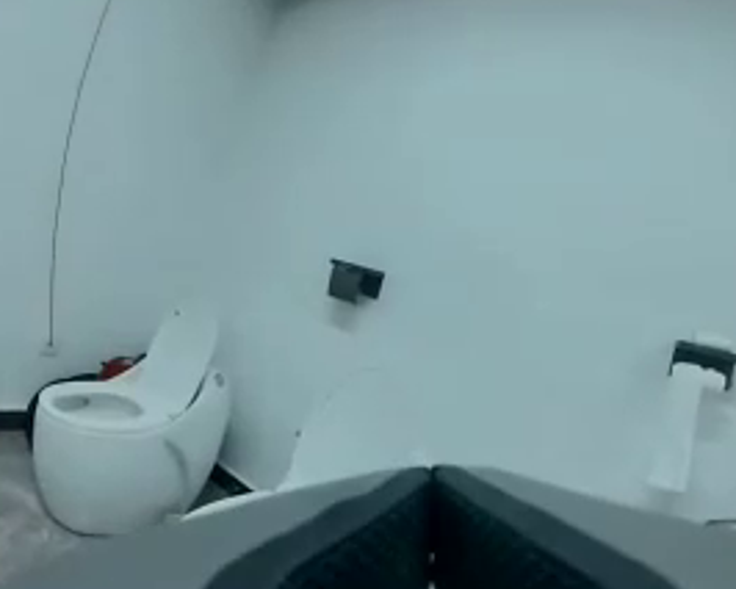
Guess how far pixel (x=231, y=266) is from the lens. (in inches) 75.1 inches
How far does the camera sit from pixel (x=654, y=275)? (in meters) 0.990 meters
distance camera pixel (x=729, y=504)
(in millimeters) 796 millimeters
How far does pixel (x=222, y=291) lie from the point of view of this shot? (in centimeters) 191.5 centimeters
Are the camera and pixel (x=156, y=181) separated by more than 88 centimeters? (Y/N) Y
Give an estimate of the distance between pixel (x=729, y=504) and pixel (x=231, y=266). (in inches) 80.0 inches
